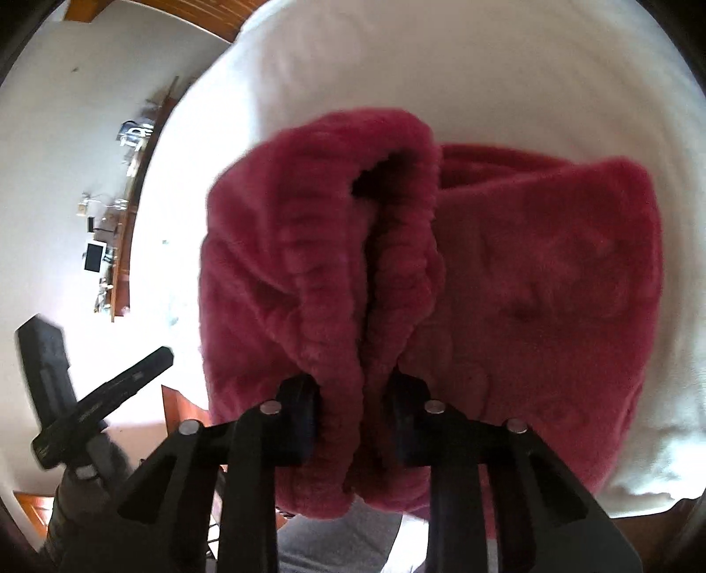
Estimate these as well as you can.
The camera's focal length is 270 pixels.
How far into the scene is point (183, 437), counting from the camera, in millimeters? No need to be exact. 61 millimeters
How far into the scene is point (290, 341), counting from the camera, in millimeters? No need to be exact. 92 millimeters
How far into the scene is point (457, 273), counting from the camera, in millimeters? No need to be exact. 132 millimeters
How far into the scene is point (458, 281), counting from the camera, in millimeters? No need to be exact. 131 millimeters
